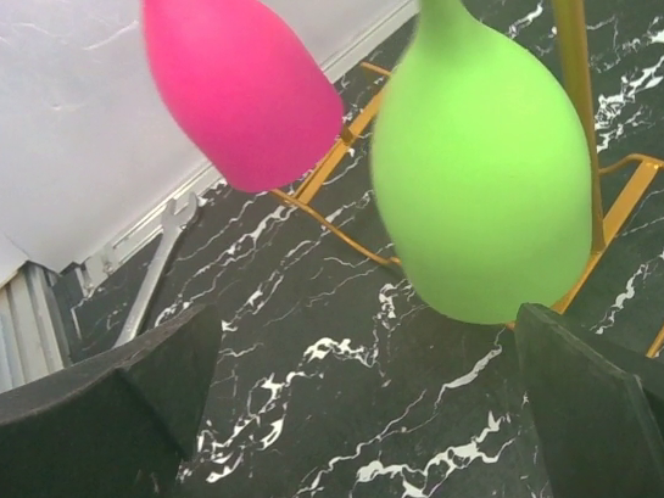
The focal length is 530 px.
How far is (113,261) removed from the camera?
63.6 cm

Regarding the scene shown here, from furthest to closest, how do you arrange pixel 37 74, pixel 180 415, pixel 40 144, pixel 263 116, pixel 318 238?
pixel 40 144 → pixel 37 74 → pixel 318 238 → pixel 263 116 → pixel 180 415

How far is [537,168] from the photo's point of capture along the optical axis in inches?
6.12

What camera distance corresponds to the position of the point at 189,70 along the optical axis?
0.25m

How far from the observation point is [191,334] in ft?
0.44

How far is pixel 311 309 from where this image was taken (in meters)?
0.46

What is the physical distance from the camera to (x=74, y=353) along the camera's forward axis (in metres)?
0.58

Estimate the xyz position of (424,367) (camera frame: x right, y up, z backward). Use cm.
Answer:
(7.0, -8.9, -39.5)

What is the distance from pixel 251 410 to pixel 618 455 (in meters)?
0.39

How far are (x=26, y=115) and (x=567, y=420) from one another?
604 millimetres

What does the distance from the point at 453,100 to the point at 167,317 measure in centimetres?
44.9

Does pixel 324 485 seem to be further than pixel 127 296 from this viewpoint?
No

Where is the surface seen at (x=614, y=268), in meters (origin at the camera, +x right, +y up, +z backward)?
(0.204, -0.014, -0.365)

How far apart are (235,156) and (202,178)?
0.35m

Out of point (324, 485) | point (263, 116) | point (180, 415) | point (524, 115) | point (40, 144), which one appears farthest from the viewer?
point (40, 144)

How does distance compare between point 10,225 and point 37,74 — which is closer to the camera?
point 37,74

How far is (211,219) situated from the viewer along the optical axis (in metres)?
0.57

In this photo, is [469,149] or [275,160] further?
[275,160]

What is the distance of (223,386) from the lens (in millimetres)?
467

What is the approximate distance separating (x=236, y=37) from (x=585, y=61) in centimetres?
15.1

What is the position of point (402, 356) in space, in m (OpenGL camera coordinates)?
(0.055, -0.083, -0.407)

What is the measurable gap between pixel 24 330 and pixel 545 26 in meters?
0.65

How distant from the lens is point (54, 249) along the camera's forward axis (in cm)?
67.5
